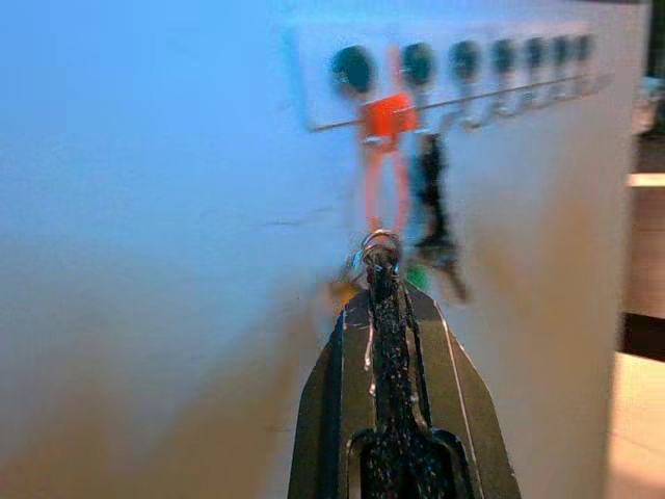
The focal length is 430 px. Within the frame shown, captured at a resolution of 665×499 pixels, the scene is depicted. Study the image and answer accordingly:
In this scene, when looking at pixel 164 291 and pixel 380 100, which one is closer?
pixel 164 291

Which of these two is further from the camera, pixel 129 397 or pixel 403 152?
pixel 403 152

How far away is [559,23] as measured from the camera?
0.25 metres

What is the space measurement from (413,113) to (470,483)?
14.3 centimetres

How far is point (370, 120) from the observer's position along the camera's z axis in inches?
6.15

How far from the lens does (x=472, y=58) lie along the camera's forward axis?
0.20 metres

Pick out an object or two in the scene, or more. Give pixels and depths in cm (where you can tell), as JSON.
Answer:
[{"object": "silver key ring", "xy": [379, 241]}, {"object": "orange strap", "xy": [378, 155], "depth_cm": 16.1}]

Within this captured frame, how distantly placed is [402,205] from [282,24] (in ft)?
0.26

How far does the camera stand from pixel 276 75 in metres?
0.13

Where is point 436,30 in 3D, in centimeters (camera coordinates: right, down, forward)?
(4.3, -9.2, 17.8)

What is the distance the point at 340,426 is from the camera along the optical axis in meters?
0.07

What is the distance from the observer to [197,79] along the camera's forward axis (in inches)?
4.49

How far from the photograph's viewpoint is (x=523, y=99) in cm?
23.1

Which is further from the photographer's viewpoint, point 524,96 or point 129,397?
point 524,96

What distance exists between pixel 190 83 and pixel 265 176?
0.03 metres

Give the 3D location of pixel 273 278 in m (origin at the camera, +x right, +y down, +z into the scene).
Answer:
(-0.019, 0.009, 0.135)

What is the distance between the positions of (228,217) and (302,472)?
0.08 meters

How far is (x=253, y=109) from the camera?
127mm
